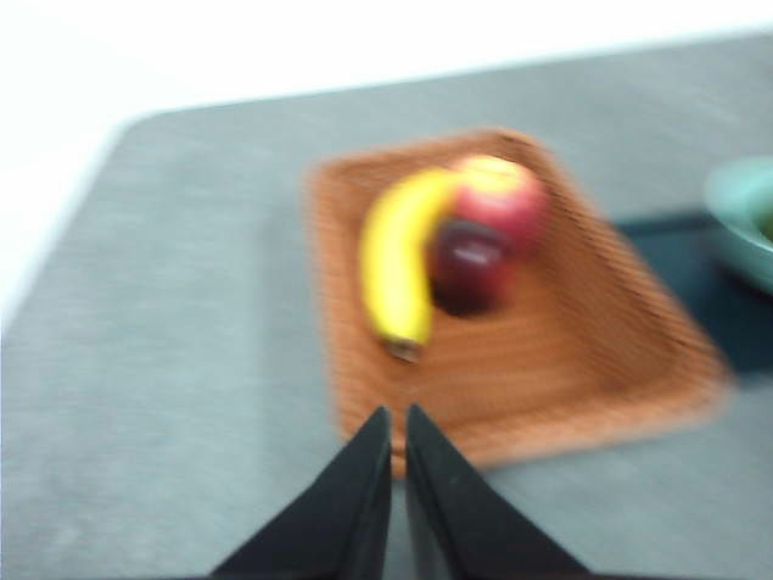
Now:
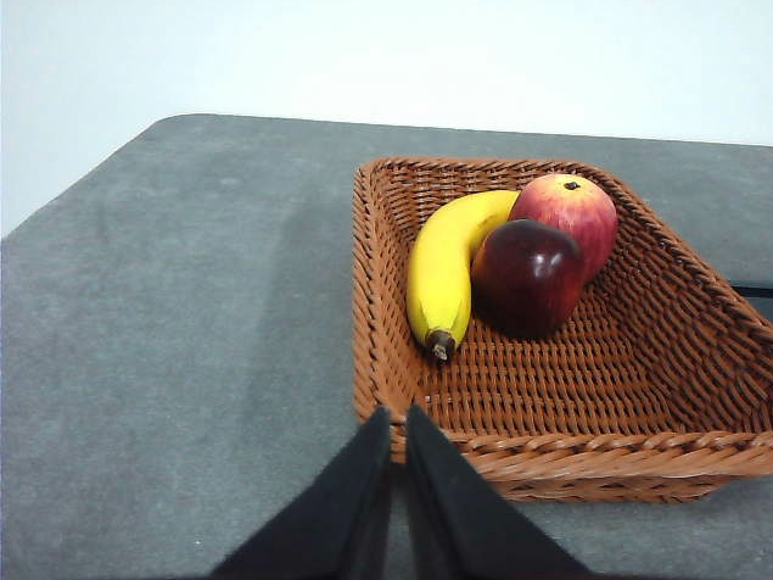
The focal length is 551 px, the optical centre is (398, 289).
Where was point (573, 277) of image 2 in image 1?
[507, 267]
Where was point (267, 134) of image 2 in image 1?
[223, 126]
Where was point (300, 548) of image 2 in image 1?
on the gripper
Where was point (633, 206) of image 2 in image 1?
[553, 183]
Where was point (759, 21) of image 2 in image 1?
out of view
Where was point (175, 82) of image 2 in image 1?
[124, 86]
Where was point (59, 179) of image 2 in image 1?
[35, 197]
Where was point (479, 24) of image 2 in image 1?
out of view
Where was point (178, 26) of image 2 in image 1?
[114, 32]
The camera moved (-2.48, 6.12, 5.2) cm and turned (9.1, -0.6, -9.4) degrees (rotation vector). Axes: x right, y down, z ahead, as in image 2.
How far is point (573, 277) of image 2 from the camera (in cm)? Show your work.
Same point in image 1: (507, 267)
Lens distortion: small
Without the rotation = (507, 267) rotated by (-9.1, 0.6, 9.4) degrees = (509, 373)
Shift in y = 373 - 277 = 96 px
Pixels from centre = 373 - 289 = 84 px
Depth = (focal length · move down - pixels from centre · move ahead) / shift = (551 · 6.12 - 84 · 5.2) / 96 = (3372.12 - 436.8) / 96 = 2935.32 / 96 = 30.6 cm
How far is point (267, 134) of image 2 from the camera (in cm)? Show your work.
Same point in image 1: (223, 126)
Lens distortion: small
Without the rotation = (223, 126) rotated by (-9.1, 0.6, 9.4) degrees = (256, 193)
Shift in y = 193 - 134 = 59 px
Pixels from centre = 193 - 289 = -96 px
Depth = (focal length · move down - pixels from centre · move ahead) / shift = (551 · 6.12 - (-96) · 5.2) / 59 = (3372.12 - (-499.2)) / 59 = 3871.32 / 59 = 65.6 cm
